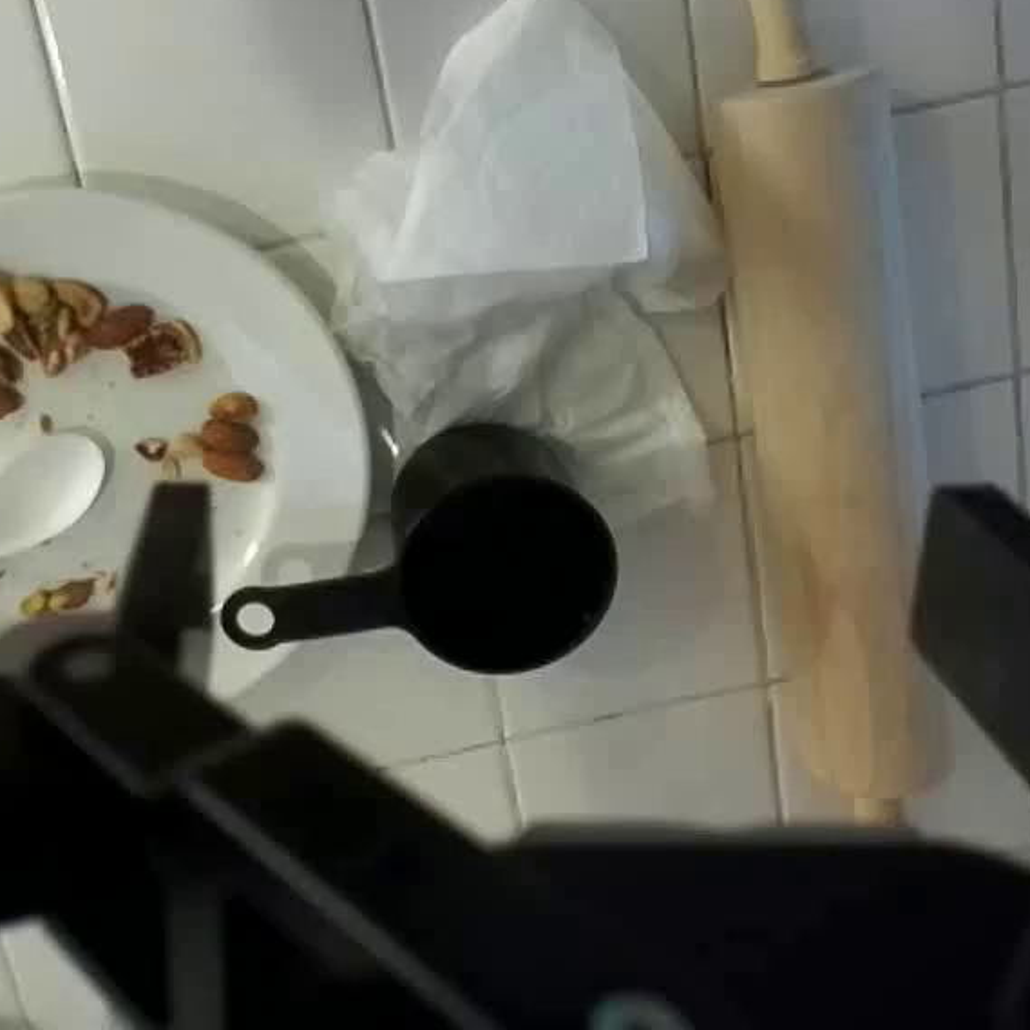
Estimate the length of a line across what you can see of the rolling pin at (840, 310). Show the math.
Physical span: about 5.7 cm
Edges: (730, 323), (901, 304)
Apparent span = sqrt((901 - 730)^2 + (323 - 304)^2) = 172 px
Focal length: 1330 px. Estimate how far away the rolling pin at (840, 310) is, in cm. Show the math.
Depth = focal length * physical span / apparent span = 1330 * 5.7 / 172 = 44.1 cm
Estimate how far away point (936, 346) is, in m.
0.513
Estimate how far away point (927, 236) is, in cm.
49.9
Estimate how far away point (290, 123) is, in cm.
46.7
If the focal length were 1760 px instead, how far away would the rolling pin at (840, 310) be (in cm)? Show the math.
Depth = focal length * physical span / apparent span = 1760 * 5.7 / 172 = 58.3 cm
